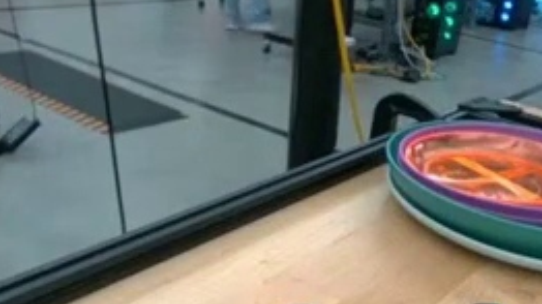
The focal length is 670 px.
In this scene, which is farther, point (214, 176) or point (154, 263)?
point (214, 176)

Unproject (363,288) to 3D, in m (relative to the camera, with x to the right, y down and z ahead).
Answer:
(0.062, 0.092, 0.443)

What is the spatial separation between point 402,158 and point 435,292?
0.142m

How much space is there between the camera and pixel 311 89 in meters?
1.885

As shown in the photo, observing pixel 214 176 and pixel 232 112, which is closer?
pixel 214 176

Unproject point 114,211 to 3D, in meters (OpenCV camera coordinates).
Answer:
(-0.574, 0.228, 2.530)

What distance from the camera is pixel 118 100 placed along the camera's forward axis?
375.5cm

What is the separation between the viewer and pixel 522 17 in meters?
5.482

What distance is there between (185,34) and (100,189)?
9.249ft

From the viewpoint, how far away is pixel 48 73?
4.109 m

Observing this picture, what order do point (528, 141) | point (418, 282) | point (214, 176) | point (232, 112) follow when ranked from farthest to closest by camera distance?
point (232, 112) → point (214, 176) → point (528, 141) → point (418, 282)

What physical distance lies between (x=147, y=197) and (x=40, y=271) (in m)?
2.262

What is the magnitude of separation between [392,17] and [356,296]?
4.686 metres

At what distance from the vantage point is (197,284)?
0.433m

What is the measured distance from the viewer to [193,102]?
3.832 m

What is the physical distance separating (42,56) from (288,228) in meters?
4.207

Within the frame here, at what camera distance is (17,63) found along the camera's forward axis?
4266mm

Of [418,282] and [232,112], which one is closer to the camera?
[418,282]

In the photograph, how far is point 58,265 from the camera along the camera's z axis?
0.417 meters

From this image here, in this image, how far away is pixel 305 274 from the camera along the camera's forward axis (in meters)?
0.456

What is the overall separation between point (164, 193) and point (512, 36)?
3890 mm

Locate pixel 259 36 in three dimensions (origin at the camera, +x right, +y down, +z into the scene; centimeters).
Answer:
(-7.7, -89.3, 542.1)

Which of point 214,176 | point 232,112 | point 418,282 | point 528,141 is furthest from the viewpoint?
point 232,112
